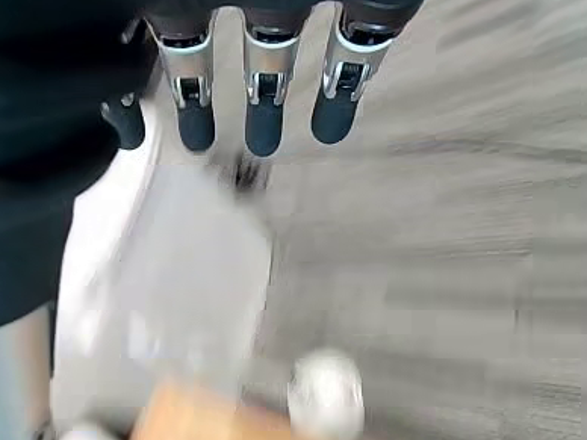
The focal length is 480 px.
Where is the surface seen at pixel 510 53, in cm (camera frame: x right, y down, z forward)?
(33.9, -26.2, 85.5)

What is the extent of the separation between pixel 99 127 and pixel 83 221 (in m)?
0.69

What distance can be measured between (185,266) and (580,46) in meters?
0.66

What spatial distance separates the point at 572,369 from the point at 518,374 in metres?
0.06

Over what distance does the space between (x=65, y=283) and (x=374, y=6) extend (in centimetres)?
63.6

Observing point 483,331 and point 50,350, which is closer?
point 50,350

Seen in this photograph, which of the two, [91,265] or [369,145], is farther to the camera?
[369,145]

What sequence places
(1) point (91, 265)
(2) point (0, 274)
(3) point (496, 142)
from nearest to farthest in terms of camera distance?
(2) point (0, 274) < (1) point (91, 265) < (3) point (496, 142)

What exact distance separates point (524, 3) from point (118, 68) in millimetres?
968

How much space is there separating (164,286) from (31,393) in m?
0.62

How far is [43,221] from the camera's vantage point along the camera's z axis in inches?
2.35

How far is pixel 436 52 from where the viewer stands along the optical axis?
954 millimetres

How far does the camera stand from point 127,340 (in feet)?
2.02

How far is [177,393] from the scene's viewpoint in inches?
14.80

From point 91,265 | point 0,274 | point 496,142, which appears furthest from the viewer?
point 496,142

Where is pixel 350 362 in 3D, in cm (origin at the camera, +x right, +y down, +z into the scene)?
(8.9, 22.8, 76.9)

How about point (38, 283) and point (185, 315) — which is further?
point (185, 315)

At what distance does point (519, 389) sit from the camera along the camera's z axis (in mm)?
620

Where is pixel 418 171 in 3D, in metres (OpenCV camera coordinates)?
(0.205, -0.079, 0.856)

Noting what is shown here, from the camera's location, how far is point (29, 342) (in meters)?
0.07

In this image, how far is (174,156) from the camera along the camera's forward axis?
2.298ft

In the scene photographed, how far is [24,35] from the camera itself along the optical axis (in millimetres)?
47

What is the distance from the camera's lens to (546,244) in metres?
0.68
